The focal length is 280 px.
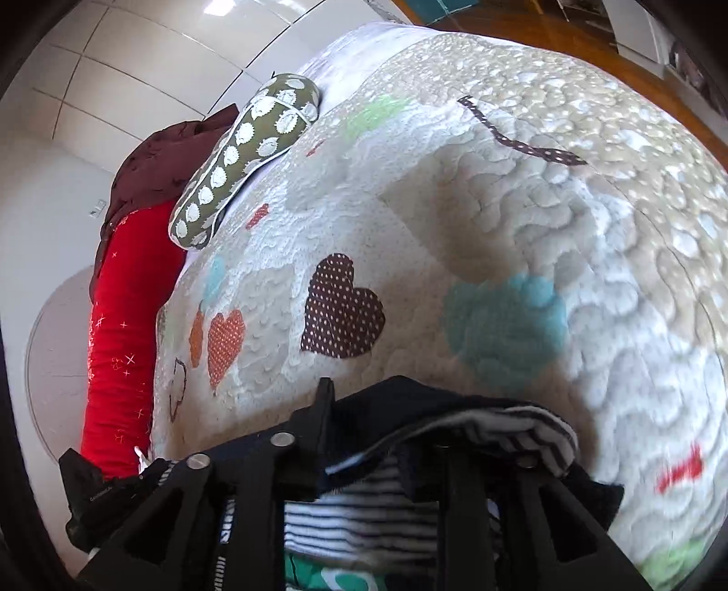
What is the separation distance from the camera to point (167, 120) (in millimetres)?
1239

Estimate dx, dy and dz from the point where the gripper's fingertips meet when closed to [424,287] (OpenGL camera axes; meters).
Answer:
(0.032, 0.049, -0.008)

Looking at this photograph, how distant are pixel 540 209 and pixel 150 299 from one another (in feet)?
2.422

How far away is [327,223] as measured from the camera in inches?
8.39

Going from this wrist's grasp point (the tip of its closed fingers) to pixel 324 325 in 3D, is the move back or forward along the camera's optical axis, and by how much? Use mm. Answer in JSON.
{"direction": "forward", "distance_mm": 52}

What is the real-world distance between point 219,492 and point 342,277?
0.145 metres

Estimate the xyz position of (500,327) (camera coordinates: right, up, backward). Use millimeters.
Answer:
(58, -6, -104)

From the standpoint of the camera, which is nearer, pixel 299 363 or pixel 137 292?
pixel 299 363

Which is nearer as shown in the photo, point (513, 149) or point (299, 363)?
point (513, 149)

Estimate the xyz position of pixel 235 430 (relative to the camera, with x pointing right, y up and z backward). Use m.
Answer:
(-0.111, -0.105, -0.217)

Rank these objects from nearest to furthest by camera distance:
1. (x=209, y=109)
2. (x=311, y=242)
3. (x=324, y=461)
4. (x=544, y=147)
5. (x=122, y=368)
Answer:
(x=324, y=461)
(x=544, y=147)
(x=311, y=242)
(x=122, y=368)
(x=209, y=109)

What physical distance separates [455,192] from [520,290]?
70mm

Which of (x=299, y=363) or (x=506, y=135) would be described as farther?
(x=299, y=363)

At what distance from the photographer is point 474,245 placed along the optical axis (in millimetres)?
122

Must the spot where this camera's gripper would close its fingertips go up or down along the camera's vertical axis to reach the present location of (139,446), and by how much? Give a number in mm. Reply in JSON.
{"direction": "down", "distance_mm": 262}

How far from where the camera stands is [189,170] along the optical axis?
0.569 meters

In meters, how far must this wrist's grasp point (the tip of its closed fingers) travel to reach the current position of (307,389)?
0.058

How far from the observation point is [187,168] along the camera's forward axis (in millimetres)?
565

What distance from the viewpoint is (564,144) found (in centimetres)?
9.3

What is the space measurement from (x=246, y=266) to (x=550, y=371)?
0.964ft

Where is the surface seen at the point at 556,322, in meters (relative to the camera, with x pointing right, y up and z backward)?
(0.076, -0.004, -0.088)

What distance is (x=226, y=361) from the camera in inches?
10.17

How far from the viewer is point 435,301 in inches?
5.15

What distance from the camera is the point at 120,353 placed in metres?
0.448

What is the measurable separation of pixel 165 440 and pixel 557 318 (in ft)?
1.780

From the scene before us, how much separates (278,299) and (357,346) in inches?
4.01

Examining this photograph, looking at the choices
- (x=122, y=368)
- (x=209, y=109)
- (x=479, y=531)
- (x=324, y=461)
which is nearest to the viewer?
(x=479, y=531)
